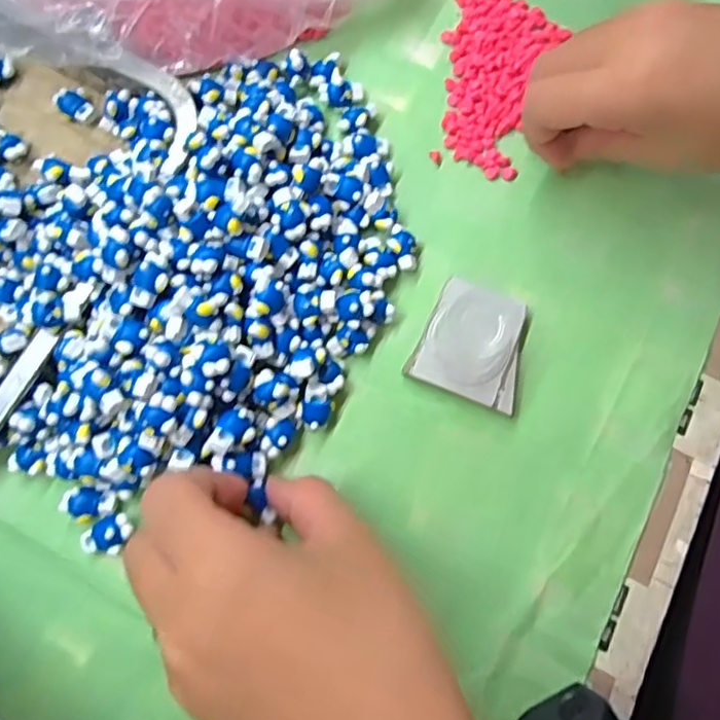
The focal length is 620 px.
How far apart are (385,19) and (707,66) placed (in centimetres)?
17.4

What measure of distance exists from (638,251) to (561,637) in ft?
0.57

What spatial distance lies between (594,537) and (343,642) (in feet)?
0.43

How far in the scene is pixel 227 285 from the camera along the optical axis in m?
0.26

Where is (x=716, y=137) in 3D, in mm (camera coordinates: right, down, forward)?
(136, -85, 221)

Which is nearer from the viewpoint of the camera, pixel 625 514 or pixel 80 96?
pixel 625 514

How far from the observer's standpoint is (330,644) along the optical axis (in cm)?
19.1

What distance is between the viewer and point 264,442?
272mm

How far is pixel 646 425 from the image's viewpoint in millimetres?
278

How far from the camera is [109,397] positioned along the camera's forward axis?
245 millimetres

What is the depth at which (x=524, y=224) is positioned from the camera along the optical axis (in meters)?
0.29

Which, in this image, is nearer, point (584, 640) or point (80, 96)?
point (584, 640)

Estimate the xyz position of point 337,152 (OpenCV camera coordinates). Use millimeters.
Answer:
(-11, -104, 296)

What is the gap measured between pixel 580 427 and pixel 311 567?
0.453 feet

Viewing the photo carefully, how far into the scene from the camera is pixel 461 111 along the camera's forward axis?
0.984 feet

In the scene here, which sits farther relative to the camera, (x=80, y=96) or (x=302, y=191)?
(x=80, y=96)

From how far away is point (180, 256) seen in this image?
0.850ft

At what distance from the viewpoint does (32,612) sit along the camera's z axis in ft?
0.91

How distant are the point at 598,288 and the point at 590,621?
14.2 centimetres

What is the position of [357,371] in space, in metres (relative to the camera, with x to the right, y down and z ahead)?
(-0.001, 0.003, 0.287)

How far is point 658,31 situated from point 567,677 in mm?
256
